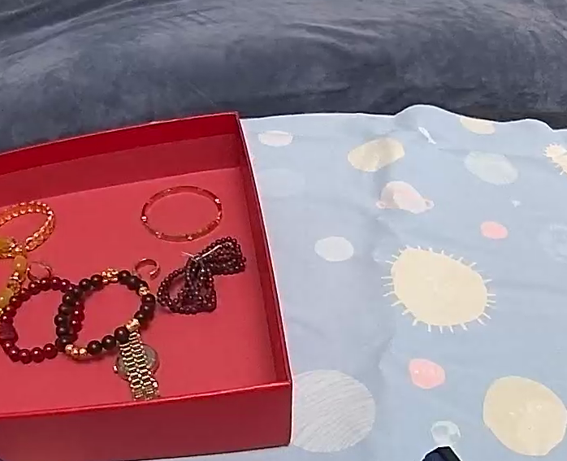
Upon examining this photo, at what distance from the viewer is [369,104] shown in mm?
878

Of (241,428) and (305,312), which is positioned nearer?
(241,428)

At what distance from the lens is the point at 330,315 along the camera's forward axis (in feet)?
0.890

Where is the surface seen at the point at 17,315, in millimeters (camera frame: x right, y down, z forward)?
(-164, 49, 277)

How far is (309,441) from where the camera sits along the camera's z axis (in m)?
0.212

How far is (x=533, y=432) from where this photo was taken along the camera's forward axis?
0.209m

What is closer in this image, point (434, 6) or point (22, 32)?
point (434, 6)

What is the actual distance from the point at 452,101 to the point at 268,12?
14.81 inches

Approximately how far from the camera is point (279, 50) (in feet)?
2.729

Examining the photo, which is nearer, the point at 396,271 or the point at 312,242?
the point at 396,271

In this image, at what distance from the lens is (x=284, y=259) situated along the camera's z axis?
30.8 cm

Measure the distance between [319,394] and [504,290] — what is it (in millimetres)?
136

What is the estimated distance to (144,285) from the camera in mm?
285

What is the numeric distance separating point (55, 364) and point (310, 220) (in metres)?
0.185

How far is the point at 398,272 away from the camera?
0.294 metres

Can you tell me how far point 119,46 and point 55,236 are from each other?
60.6cm

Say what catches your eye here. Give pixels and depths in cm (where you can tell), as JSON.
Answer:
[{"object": "gold watch", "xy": [141, 370], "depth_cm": 23.6}, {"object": "thin red bangle", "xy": [182, 215]}, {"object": "shallow red box", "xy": [68, 439], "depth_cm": 18.3}]

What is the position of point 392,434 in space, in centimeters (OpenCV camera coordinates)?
(5.2, 9.0, 21.3)
